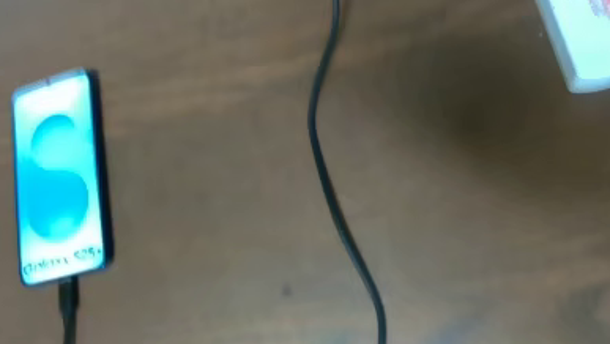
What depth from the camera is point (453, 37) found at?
356 millimetres

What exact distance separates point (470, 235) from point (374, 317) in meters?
0.08

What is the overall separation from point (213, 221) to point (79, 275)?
0.11m

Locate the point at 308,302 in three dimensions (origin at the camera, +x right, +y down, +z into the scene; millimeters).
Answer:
(3, 86, 336)

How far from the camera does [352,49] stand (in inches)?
14.69

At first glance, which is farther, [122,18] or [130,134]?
[122,18]

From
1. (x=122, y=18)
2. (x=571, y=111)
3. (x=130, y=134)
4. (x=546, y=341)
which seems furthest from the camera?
(x=122, y=18)

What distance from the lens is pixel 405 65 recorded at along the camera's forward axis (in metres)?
0.36

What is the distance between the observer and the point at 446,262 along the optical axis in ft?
1.05

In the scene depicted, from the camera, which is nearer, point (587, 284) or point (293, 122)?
point (587, 284)

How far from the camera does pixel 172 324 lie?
357 mm

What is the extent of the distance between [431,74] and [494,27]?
0.178 feet

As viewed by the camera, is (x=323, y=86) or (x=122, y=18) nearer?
(x=323, y=86)

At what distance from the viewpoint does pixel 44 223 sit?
1.297 ft

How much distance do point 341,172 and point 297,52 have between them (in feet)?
0.32

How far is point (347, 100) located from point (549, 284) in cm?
18.0

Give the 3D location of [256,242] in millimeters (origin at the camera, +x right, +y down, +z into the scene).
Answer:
(-33, 49, 356)

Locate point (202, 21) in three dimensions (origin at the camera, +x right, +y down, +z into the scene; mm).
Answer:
(-79, -118, 413)

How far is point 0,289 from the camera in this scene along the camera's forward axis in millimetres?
400

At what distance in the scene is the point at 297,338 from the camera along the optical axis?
1.089ft

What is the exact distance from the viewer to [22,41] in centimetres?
45.5

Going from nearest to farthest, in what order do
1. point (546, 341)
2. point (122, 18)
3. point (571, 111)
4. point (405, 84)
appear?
1. point (546, 341)
2. point (571, 111)
3. point (405, 84)
4. point (122, 18)

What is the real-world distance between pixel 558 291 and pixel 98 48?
38.9 centimetres
